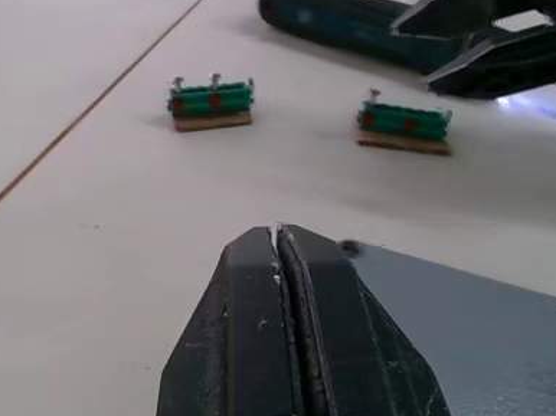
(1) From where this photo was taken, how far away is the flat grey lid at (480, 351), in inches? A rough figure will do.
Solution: 6 inches.
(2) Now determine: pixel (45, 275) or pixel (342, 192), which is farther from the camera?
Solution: Pixel (342, 192).
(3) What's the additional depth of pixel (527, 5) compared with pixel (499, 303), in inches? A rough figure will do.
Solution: 5 inches.
